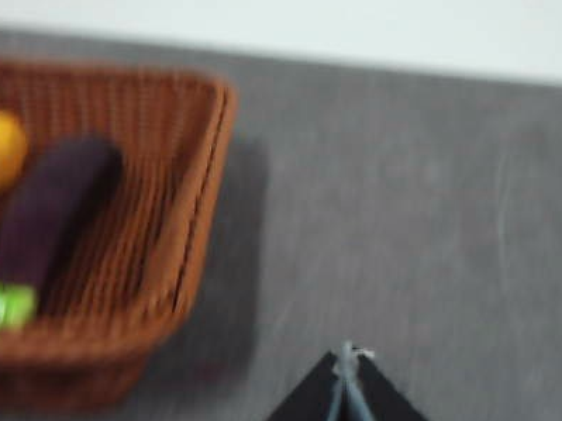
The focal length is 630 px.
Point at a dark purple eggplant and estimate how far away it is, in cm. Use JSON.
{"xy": [61, 195], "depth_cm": 31.8}
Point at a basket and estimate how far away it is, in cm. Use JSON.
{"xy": [123, 290], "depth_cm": 32.7}
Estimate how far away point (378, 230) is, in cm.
41.1
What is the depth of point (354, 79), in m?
0.666
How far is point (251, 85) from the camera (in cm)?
61.6
